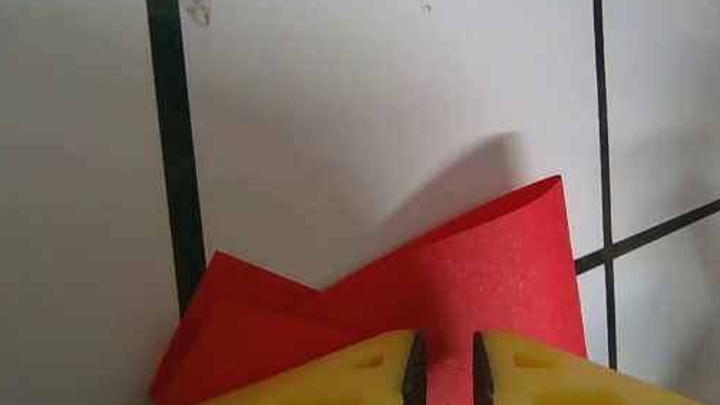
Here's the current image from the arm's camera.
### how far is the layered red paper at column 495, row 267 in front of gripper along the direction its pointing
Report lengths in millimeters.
Roughly 18 millimeters.

